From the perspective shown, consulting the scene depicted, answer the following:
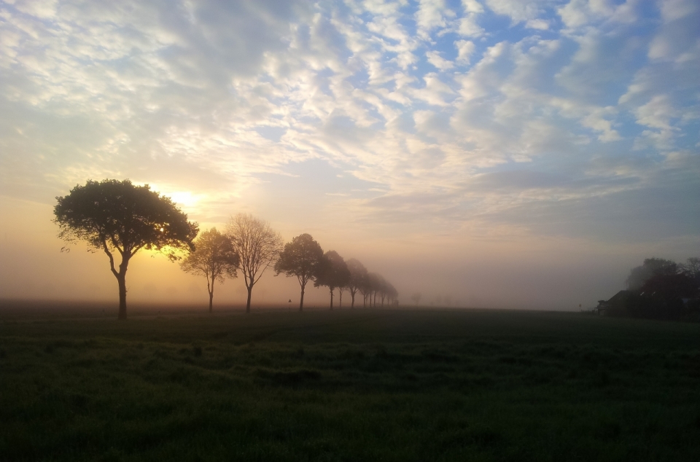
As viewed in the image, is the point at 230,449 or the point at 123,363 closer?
the point at 230,449

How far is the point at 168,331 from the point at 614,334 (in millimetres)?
37426

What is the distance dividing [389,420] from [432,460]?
2735 millimetres

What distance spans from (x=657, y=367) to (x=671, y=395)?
6858 millimetres

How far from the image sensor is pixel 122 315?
137 feet

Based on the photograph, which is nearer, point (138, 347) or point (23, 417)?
point (23, 417)

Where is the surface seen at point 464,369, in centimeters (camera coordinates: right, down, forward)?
(517, 626, 1986)

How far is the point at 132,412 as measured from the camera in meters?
10.6

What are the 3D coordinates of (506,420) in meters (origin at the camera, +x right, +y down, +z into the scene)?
(3.83, 4.65, 10.73)

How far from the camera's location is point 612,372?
19719mm

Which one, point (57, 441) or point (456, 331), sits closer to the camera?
point (57, 441)

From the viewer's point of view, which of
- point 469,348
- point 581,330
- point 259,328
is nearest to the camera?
point 469,348

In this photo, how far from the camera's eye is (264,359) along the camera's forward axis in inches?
780

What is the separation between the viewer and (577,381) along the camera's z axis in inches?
695

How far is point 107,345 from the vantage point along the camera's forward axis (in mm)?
21719

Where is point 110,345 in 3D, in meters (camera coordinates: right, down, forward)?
(-12.06, 5.75, 22.08)

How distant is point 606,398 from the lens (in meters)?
14.8

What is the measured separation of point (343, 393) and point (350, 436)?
5.00 m

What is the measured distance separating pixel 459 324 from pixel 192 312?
4720 cm

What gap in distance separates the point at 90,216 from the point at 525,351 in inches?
1495

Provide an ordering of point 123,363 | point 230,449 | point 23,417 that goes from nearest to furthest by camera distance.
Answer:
point 230,449, point 23,417, point 123,363

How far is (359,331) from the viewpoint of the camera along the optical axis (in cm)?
3653

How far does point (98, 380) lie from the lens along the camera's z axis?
1366 centimetres
